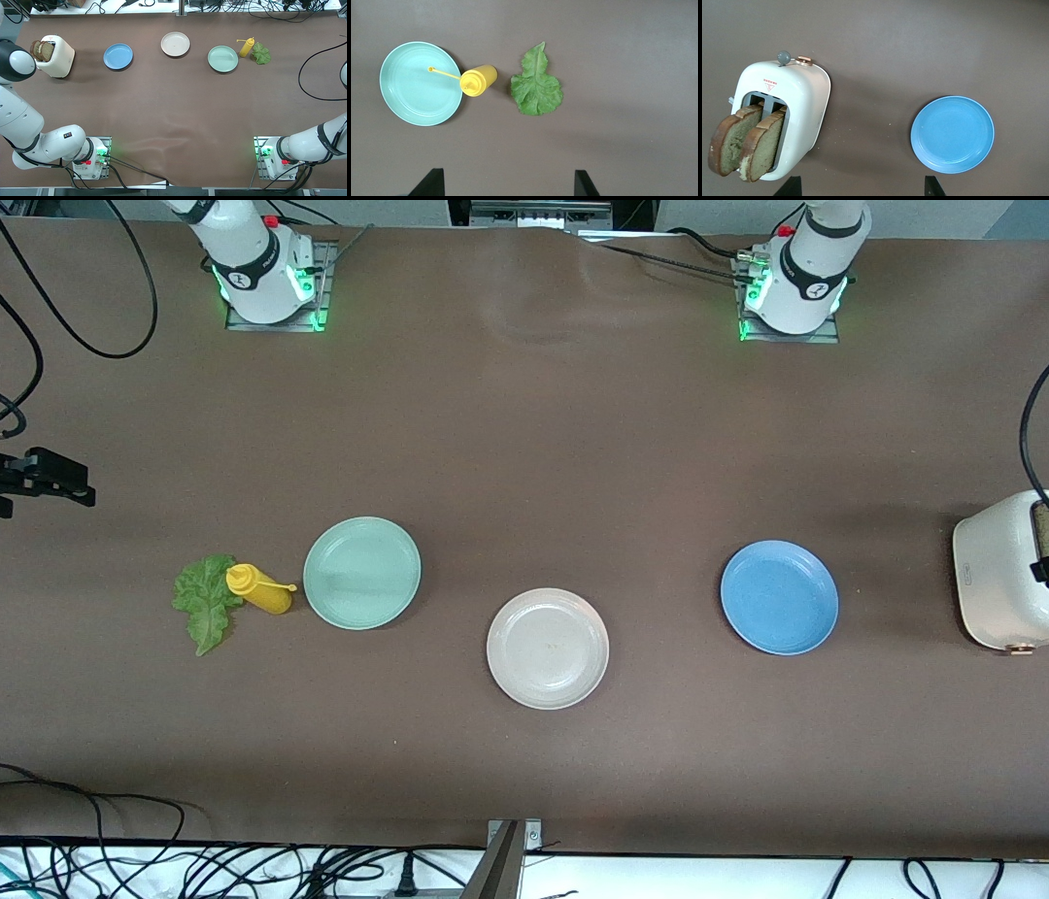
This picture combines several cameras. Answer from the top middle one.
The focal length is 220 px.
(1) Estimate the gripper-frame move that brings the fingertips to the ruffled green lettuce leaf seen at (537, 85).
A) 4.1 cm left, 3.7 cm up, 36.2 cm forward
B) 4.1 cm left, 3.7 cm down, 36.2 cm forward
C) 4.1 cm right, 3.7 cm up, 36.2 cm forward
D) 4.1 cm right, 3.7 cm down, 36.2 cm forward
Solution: C) 4.1 cm right, 3.7 cm up, 36.2 cm forward
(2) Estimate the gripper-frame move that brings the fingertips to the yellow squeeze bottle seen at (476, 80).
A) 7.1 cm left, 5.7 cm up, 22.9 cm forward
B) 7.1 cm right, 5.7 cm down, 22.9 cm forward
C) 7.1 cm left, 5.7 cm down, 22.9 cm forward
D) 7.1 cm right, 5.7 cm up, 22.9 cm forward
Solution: A) 7.1 cm left, 5.7 cm up, 22.9 cm forward
